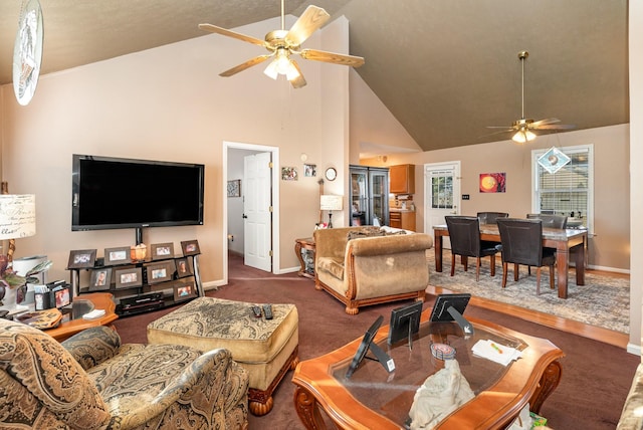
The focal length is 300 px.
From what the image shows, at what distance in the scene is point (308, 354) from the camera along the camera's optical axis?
2342mm

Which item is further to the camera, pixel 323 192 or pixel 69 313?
pixel 323 192

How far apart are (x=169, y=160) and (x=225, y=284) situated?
1.81 meters

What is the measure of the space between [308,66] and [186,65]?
201cm

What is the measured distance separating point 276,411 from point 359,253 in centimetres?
164

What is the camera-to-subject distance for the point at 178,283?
12.0ft

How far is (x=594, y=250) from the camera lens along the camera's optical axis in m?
5.08

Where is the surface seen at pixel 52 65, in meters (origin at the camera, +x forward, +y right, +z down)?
(2.93, -2.59, -1.44)

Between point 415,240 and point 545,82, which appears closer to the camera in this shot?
point 415,240

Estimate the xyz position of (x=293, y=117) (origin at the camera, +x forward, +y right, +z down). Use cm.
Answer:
(494, -45, -159)

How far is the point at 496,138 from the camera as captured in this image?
237 inches

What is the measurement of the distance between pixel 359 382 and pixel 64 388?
41.0 inches

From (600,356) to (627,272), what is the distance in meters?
3.60

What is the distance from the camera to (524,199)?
19.2 ft

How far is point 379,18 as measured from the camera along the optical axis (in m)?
4.78

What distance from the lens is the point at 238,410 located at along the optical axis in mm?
1485

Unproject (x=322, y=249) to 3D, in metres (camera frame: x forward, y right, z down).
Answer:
(3.95, 0.01, 0.45)

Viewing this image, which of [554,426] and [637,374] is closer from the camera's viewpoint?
[637,374]

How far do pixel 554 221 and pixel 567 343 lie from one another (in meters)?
2.66

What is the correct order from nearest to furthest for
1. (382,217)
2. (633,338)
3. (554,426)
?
(554,426), (633,338), (382,217)

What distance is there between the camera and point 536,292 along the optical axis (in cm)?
374

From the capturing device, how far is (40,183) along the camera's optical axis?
3086mm

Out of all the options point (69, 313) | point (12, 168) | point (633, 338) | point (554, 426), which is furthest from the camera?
point (12, 168)
